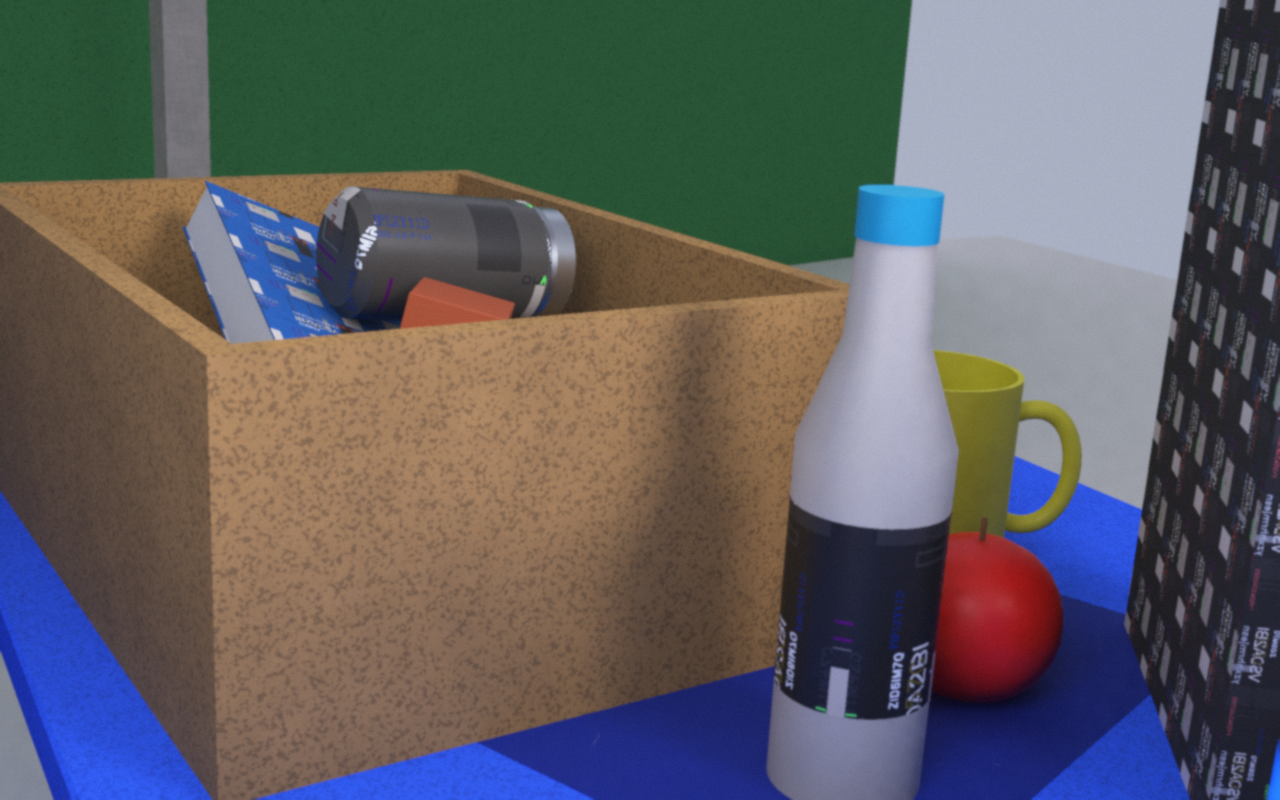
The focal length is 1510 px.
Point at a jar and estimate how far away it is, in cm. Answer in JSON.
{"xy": [443, 248], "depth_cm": 73.8}
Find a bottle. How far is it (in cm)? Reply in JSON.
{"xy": [868, 527], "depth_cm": 53.6}
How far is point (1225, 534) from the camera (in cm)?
57.5
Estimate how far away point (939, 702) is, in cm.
66.1
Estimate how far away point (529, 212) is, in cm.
77.8
